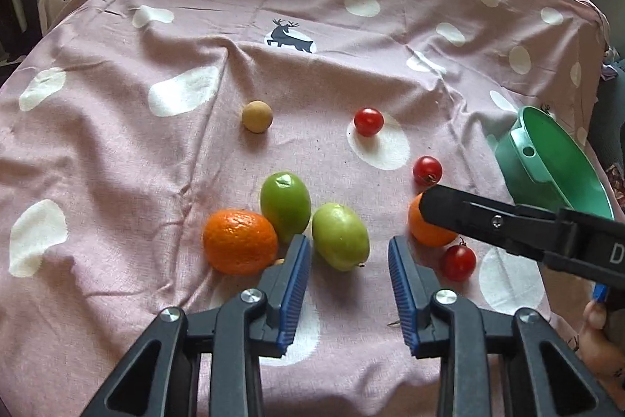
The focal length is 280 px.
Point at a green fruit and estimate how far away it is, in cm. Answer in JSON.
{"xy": [341, 240], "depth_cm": 15.9}
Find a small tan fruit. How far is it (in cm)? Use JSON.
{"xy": [258, 113], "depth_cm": 21.3}
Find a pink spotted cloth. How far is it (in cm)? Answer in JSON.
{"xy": [119, 142], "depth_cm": 15.1}
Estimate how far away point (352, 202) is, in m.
0.220
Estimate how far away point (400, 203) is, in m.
0.237
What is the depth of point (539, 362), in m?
0.046
